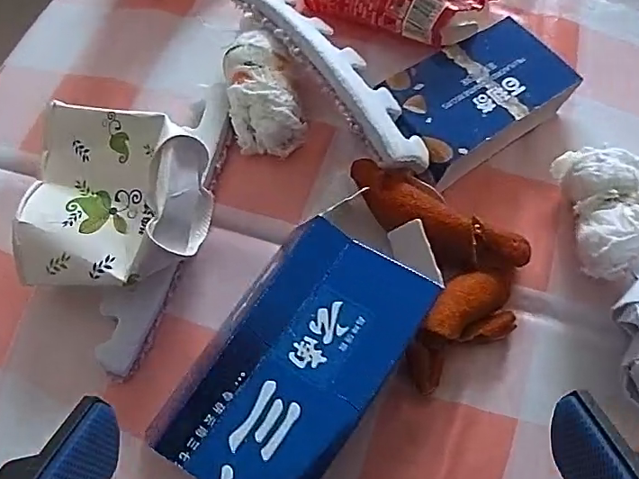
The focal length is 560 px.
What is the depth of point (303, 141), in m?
0.262
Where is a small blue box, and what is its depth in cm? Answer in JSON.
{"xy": [268, 403], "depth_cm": 18.4}
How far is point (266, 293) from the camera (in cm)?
19.8
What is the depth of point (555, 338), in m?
0.220
